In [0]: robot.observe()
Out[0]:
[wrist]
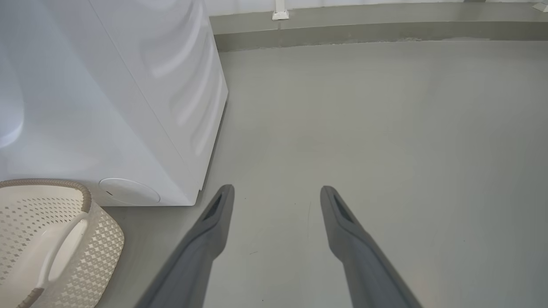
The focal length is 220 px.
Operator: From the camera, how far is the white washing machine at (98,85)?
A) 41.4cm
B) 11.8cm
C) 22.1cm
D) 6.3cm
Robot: C
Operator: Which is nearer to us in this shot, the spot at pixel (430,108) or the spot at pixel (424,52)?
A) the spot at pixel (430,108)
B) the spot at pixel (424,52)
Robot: A
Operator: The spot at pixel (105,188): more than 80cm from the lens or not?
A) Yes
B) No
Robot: B
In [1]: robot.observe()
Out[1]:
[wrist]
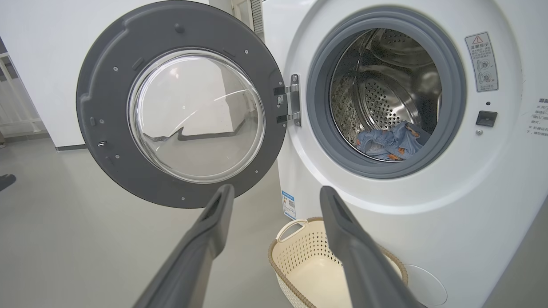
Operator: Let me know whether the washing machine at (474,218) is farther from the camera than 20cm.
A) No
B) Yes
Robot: B
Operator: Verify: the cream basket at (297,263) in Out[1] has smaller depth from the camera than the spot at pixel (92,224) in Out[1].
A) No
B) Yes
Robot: B
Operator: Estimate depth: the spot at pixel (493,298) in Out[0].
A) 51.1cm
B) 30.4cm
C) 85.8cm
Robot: B
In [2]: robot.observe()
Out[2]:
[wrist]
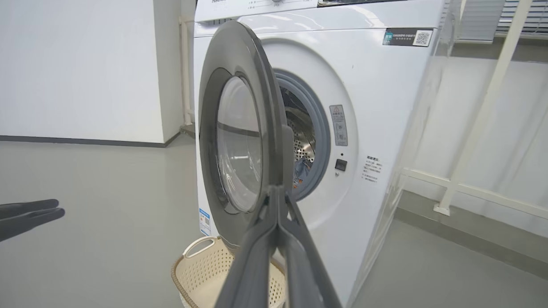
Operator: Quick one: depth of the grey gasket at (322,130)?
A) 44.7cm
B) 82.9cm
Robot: A
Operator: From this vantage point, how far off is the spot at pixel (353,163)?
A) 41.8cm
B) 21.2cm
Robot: A
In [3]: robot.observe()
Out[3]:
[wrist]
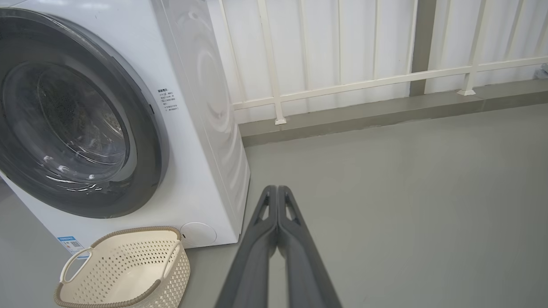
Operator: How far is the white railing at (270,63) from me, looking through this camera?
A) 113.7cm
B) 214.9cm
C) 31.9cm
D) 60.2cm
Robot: A
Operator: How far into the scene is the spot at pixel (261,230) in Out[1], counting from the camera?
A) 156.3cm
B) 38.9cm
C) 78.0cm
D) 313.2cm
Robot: C
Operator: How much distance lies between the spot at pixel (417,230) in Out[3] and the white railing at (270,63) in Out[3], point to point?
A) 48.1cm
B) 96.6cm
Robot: B
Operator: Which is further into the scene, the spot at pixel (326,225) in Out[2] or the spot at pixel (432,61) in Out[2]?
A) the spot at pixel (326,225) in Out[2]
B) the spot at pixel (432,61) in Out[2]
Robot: A
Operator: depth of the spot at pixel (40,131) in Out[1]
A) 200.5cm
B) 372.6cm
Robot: A
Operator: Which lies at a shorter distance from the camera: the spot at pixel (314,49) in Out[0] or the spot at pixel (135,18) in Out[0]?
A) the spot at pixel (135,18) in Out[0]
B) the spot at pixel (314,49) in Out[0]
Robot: A
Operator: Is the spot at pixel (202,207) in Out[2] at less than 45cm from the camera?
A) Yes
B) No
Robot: B
